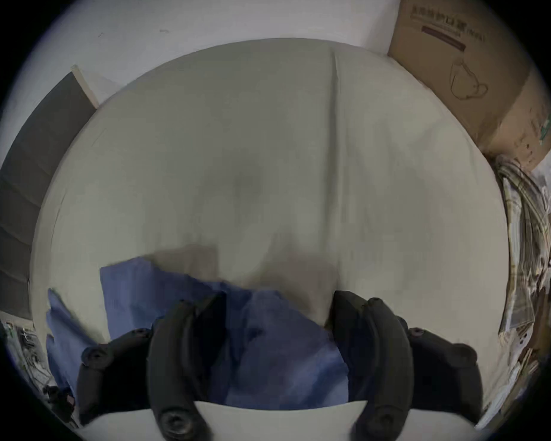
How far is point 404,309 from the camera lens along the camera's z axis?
78 mm

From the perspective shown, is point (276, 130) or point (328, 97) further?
point (328, 97)

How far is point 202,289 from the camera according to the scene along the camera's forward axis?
0.106 m

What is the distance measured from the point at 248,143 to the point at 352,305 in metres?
0.137

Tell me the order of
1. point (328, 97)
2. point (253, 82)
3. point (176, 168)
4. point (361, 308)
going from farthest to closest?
point (253, 82), point (328, 97), point (176, 168), point (361, 308)

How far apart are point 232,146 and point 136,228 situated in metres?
0.104

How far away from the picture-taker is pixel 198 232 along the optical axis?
10.6cm

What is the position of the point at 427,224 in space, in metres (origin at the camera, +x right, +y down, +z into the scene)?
(0.120, 0.003, 0.098)

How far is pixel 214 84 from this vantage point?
0.607 ft

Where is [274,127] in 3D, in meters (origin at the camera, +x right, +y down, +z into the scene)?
(-0.002, -0.082, 0.135)

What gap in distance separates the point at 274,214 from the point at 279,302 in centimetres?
5.4

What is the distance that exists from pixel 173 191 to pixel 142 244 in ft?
0.158

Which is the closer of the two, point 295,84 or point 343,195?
point 343,195

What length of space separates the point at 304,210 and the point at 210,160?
0.084m

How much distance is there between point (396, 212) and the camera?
0.103 meters

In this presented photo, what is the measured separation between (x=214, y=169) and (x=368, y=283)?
13.2cm

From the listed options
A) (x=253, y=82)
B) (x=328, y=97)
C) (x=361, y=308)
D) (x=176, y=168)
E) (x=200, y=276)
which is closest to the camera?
(x=361, y=308)

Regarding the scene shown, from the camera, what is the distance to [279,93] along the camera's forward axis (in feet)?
0.526

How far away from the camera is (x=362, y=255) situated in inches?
3.64

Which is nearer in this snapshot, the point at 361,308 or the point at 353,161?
the point at 361,308

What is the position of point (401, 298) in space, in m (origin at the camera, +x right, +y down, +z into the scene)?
(0.080, 0.050, 0.081)

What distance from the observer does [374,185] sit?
111 millimetres

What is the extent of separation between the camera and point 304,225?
0.103 m
